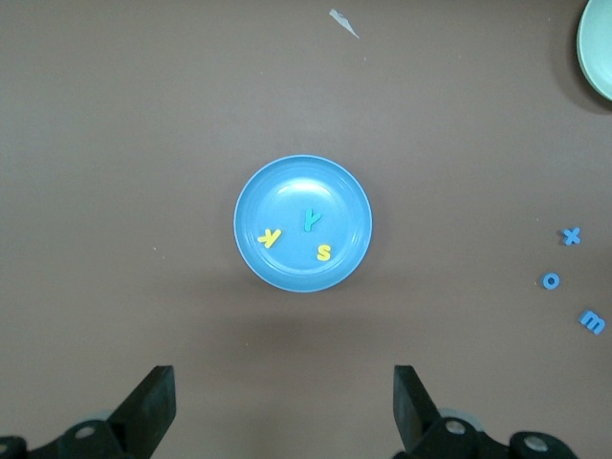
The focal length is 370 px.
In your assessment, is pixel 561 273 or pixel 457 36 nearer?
pixel 457 36

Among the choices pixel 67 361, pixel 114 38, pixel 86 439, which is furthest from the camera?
pixel 67 361

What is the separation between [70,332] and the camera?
22.38 inches

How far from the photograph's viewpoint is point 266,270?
54.7 cm

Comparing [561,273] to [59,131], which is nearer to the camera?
[59,131]

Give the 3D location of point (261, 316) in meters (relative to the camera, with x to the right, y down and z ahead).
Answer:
(-0.073, 0.127, 0.572)

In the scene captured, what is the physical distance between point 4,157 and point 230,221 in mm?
343

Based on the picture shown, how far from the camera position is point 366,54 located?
53.3 cm

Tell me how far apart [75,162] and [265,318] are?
366 mm

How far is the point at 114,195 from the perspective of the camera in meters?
0.547

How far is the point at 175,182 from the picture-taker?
547 millimetres

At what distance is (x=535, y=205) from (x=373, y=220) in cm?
25.1

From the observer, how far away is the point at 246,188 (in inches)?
20.59

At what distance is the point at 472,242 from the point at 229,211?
1.219 feet

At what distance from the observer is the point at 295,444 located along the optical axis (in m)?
0.595

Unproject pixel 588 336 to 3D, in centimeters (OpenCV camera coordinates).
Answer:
(44.6, 16.3, 58.6)

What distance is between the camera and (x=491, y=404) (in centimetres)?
59.4

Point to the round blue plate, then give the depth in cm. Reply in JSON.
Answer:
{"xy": [287, 263], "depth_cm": 55.5}
